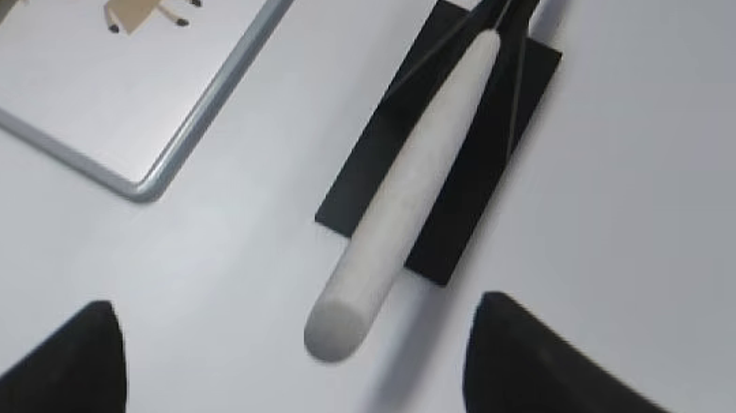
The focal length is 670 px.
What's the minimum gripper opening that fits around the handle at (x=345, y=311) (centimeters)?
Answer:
It measures about 1.9 centimeters.
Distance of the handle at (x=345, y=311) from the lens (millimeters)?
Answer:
Its depth is about 201 millimeters.
